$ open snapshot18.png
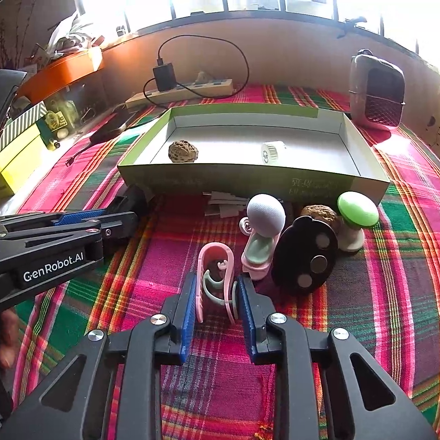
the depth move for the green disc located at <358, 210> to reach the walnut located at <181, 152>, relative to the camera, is farther
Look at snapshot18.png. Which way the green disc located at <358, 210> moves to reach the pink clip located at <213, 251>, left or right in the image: left.
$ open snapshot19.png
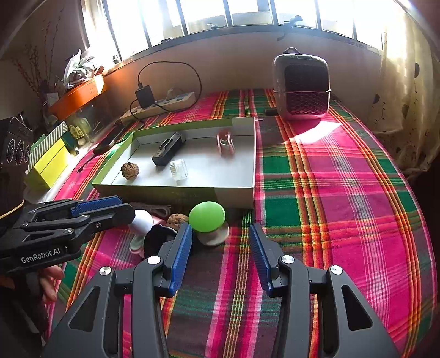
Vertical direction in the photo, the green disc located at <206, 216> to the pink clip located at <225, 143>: up.
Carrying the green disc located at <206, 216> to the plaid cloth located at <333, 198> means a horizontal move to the right in the frame.
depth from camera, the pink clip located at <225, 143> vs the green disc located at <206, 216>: farther
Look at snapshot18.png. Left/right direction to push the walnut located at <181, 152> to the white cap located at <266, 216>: right.
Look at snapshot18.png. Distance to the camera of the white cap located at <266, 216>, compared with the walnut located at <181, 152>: closer.
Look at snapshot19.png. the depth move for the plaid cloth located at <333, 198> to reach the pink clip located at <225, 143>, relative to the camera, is farther
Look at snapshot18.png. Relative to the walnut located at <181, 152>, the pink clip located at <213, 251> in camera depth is closer.
